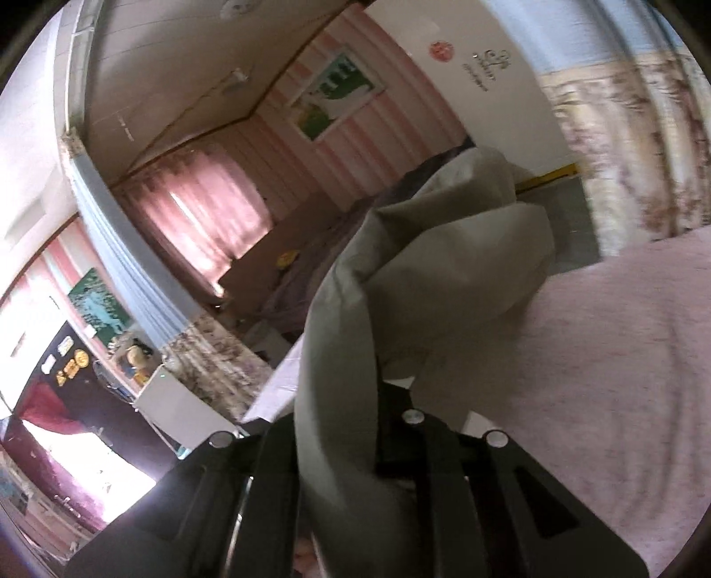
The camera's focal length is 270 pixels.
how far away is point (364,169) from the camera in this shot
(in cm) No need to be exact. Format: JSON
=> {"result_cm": 318}
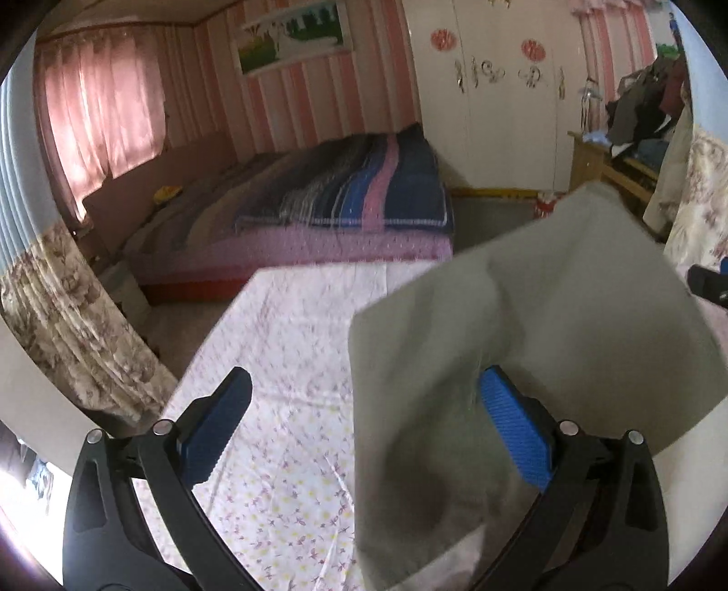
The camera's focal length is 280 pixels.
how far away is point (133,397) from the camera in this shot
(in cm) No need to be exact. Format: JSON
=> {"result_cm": 77}
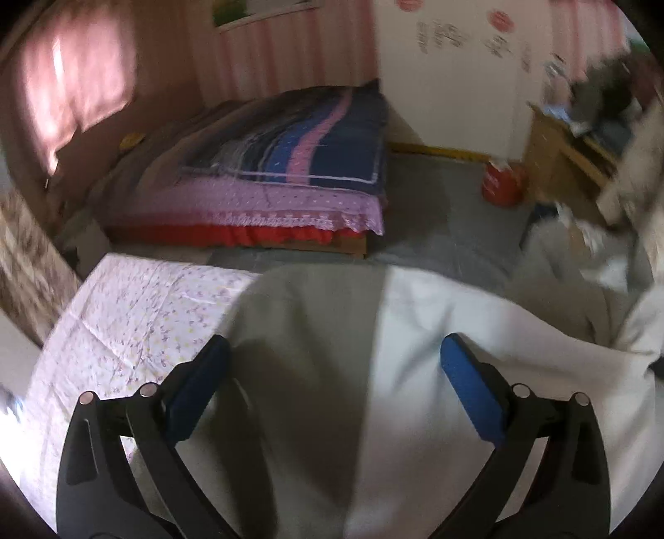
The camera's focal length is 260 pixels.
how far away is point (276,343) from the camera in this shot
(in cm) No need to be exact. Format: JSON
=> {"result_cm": 12}
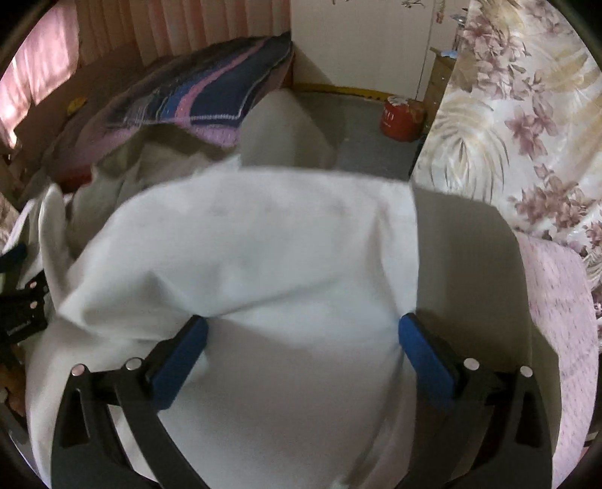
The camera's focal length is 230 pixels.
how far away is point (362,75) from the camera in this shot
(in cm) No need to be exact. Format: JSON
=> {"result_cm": 161}
